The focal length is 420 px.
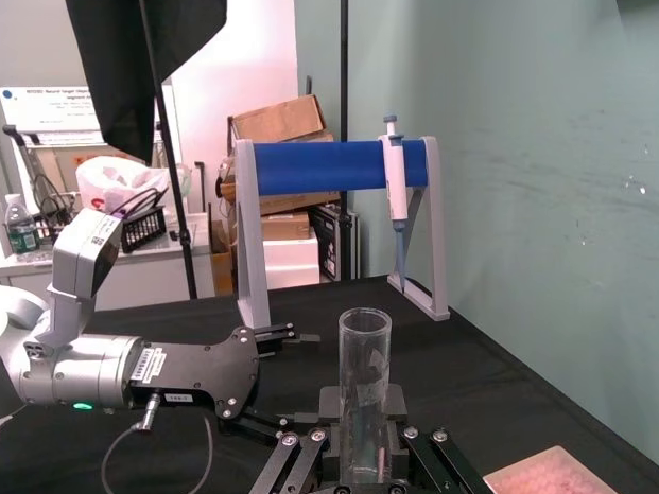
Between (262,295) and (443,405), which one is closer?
(443,405)

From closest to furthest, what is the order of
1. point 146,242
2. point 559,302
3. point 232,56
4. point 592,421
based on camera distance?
point 592,421 → point 559,302 → point 146,242 → point 232,56

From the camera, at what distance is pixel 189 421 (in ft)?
1.469

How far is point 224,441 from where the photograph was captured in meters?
0.418

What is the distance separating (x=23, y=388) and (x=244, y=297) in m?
0.376

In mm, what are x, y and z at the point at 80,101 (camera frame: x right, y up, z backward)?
(-1464, 857, -2465)

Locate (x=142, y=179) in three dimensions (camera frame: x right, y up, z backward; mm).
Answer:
(-611, 221, -1375)

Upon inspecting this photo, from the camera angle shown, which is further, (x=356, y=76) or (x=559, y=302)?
(x=356, y=76)

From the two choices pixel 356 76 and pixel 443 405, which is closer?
pixel 443 405

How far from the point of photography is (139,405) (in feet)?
1.121

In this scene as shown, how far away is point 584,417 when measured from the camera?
0.444 m

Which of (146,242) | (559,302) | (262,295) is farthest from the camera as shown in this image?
(146,242)

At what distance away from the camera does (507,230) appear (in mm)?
951

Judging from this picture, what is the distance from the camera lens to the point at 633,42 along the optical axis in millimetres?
636

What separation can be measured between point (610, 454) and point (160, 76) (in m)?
1.187

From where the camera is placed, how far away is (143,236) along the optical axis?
1245 millimetres

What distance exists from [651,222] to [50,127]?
288.3cm

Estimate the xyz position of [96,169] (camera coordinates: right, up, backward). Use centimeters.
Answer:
(-74.2, 24.8, -133.5)

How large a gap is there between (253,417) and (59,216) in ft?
4.325

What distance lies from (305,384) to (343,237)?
82.0cm

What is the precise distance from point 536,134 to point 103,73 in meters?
0.961

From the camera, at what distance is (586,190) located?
0.740m

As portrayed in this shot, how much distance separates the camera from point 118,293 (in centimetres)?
119.5
